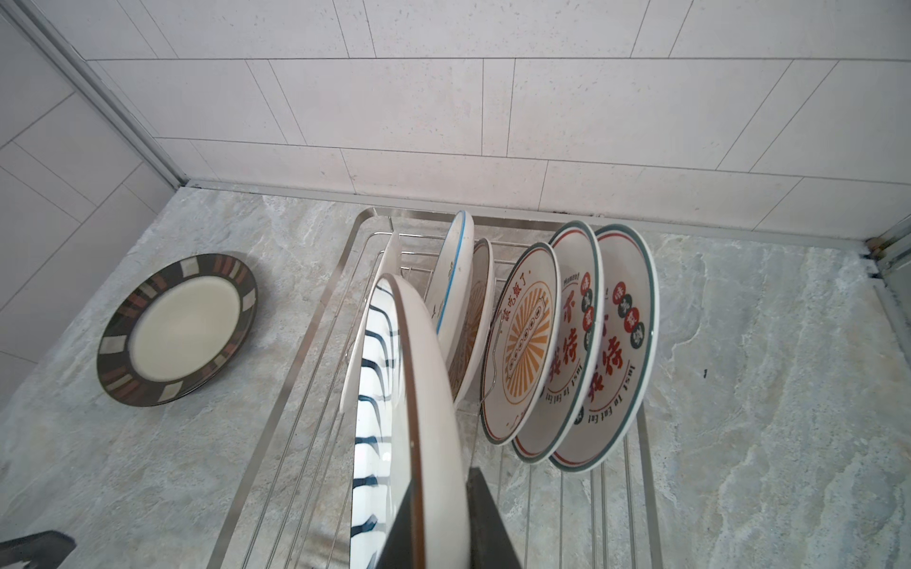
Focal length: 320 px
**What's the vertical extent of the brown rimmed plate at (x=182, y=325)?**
2.3 cm

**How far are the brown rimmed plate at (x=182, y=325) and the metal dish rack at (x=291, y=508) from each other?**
30.7 cm

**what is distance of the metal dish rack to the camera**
34.8 cm

